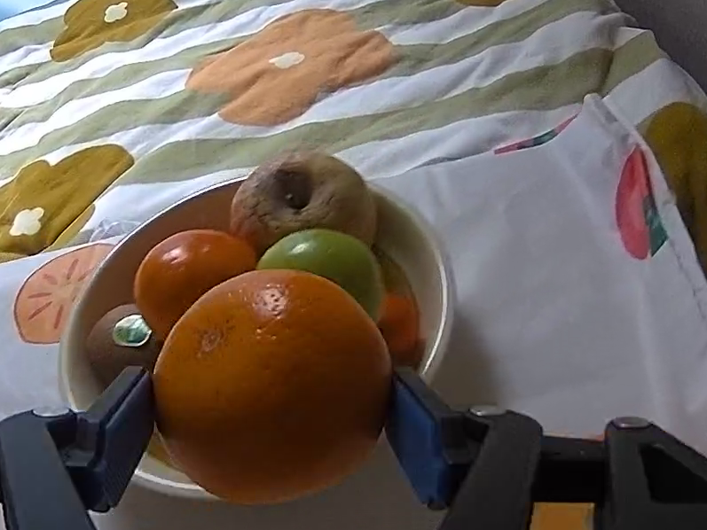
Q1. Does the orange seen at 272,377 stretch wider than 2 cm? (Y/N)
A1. Y.

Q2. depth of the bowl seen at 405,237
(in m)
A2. 0.33 m.

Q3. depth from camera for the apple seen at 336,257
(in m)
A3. 0.26 m.

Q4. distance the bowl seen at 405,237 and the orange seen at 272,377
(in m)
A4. 0.23 m.

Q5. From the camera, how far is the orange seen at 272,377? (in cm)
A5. 12 cm.

